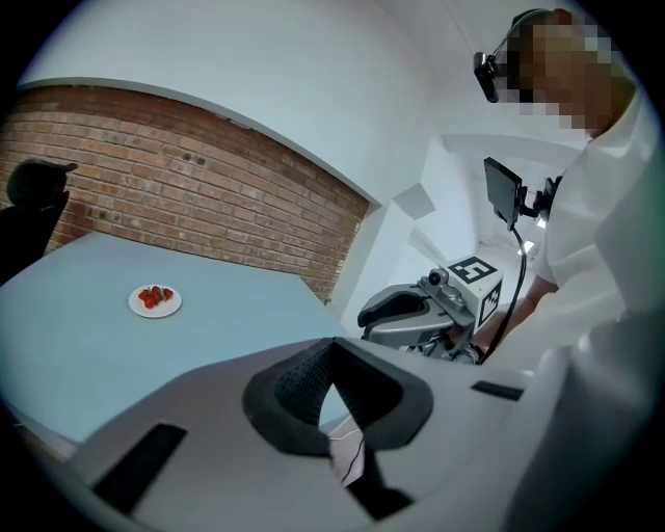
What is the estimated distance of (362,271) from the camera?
109.8 centimetres

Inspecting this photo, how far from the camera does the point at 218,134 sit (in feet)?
1.621

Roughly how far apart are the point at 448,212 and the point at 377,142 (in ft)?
4.741

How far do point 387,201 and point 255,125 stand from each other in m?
0.905

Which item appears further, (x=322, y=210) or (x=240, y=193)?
(x=322, y=210)

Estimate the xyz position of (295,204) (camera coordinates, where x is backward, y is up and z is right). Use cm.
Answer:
(-84.3, 33.6, -21.2)

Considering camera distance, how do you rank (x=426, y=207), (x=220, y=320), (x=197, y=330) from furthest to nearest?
(x=426, y=207), (x=220, y=320), (x=197, y=330)

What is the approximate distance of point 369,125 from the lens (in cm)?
72.8

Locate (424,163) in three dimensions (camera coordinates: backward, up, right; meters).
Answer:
(-0.853, 0.663, 0.604)

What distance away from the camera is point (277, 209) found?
80.0cm

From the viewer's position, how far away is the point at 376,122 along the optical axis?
739 millimetres

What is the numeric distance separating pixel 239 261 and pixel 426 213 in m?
1.413

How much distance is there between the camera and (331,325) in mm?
638

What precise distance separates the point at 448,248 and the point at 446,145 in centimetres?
158.0

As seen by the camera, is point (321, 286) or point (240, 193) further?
point (321, 286)

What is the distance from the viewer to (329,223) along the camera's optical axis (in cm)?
102.0

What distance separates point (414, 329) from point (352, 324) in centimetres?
118.9

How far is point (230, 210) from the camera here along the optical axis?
664 mm

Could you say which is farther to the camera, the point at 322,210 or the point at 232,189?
the point at 322,210

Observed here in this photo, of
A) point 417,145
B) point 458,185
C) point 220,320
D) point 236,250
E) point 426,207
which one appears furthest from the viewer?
point 458,185

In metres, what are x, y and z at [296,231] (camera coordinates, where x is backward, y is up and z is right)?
(-0.908, 0.192, -0.217)

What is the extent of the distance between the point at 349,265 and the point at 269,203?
2.347 ft

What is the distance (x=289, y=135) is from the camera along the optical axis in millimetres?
571
